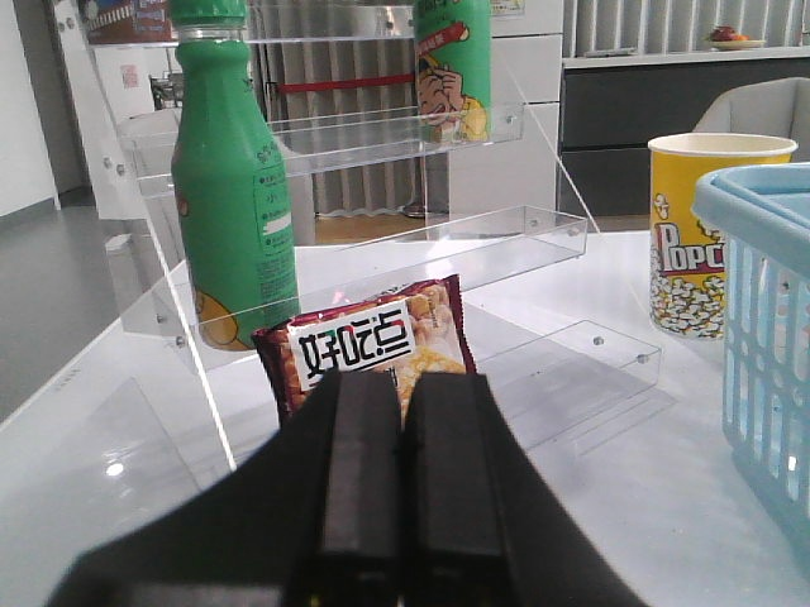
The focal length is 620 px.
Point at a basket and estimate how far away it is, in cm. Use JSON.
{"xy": [757, 205], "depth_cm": 32.4}
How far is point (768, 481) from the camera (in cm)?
36.8
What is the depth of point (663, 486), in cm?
40.0
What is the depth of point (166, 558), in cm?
6.1
